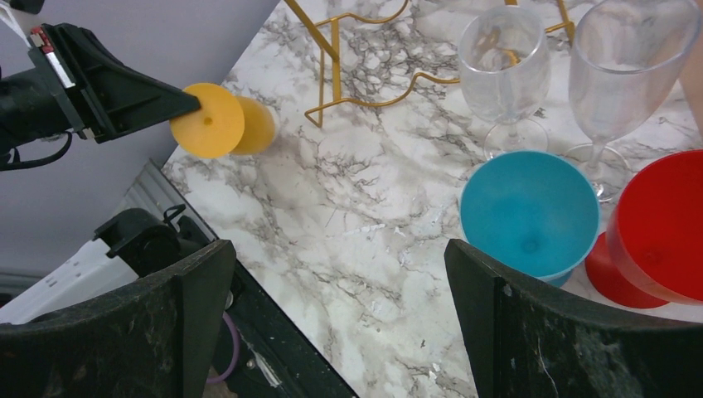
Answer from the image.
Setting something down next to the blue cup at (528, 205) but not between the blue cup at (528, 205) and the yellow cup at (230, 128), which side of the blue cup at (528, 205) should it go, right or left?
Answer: right
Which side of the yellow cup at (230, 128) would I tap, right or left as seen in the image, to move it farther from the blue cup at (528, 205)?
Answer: right
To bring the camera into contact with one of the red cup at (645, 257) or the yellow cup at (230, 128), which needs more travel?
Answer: the yellow cup
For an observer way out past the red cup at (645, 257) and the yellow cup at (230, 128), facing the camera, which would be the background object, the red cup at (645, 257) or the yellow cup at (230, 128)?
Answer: the red cup
